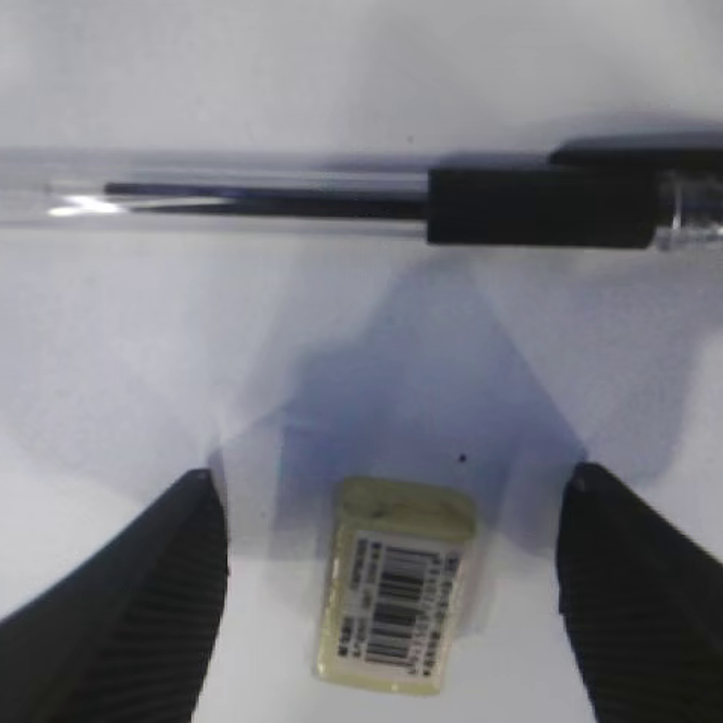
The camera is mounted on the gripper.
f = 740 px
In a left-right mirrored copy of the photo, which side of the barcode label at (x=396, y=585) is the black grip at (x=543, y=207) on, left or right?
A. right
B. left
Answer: B
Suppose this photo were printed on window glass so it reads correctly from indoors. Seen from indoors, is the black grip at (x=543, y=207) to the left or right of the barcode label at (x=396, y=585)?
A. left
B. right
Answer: B
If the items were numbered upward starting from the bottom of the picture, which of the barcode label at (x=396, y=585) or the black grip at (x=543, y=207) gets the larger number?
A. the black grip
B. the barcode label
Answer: A
